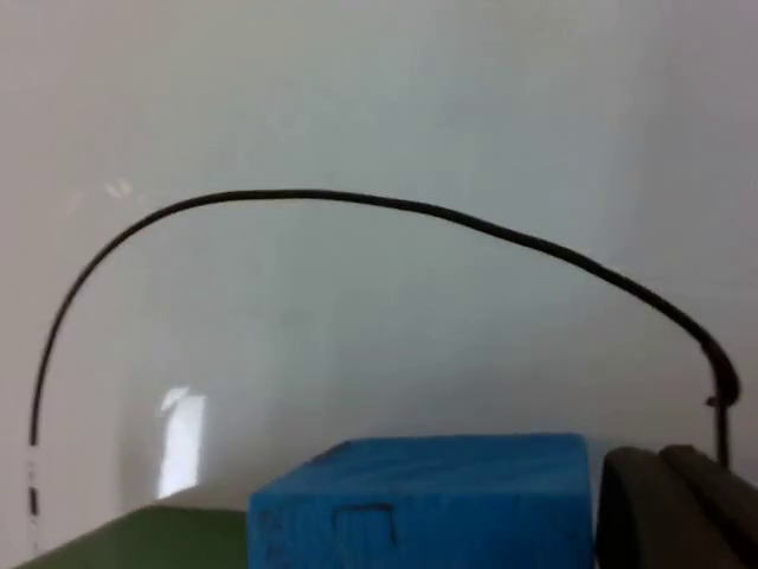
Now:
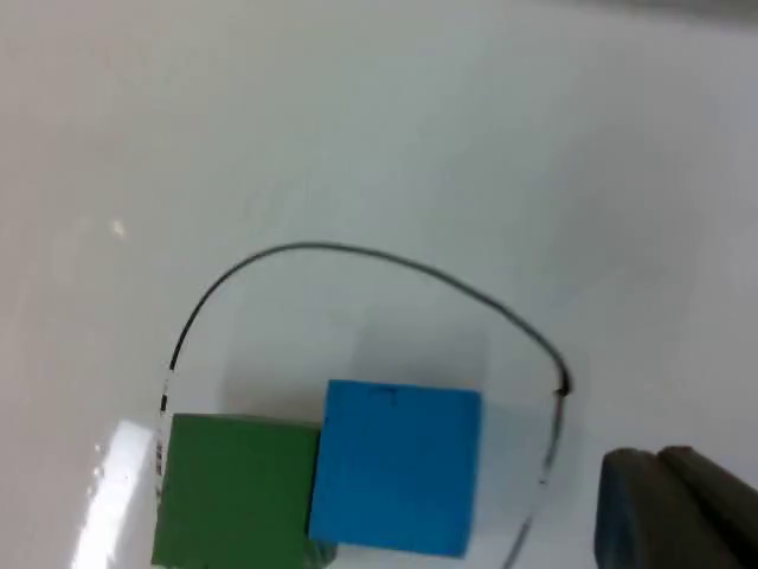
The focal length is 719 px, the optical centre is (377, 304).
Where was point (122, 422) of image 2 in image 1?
out of view
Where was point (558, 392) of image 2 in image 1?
[716, 402]
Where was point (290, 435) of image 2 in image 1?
out of view
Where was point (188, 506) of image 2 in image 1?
out of view
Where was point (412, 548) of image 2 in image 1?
out of view
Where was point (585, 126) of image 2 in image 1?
out of view
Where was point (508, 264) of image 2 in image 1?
[577, 169]
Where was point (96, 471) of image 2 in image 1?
out of view
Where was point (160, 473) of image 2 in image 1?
out of view
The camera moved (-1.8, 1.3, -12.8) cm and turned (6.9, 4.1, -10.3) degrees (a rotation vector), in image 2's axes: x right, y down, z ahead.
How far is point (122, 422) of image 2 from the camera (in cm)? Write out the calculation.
Match in image 1: out of view, so can't triangulate
Depth by eye ≈ 29.8 cm
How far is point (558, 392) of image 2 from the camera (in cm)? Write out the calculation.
Match in image 1: (716, 402)
Lens distortion: small
Without the rotation = (716, 402) rotated by (-6.9, -4.1, 10.3) degrees = (634, 542)
Shift in y = 542 - 392 = 150 px
Pixels from centre = 542 - 304 = 238 px
Depth = (focal length * move down - pixels from centre * move ahead) / shift = (719 * 1.3 - 238 * (-12.8)) / 150 = (934.7 - (-3046.4)) / 150 = 3981.1 / 150 = 26.5 cm
